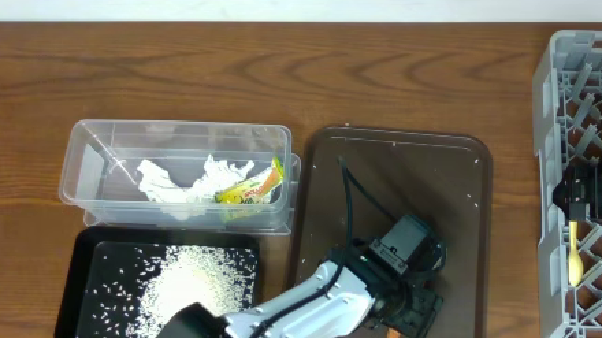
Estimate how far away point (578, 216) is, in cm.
72.3
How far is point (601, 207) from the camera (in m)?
0.70
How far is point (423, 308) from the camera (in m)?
0.79
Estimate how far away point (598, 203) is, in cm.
69.9
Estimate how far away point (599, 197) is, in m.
0.70
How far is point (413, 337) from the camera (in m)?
0.79
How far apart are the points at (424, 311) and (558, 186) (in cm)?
22.7
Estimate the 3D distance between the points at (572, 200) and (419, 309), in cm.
23.0
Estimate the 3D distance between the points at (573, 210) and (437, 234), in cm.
16.2
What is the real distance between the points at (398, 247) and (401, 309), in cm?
10.4
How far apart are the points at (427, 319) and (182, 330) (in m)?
0.39
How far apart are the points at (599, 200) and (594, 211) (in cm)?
1.3
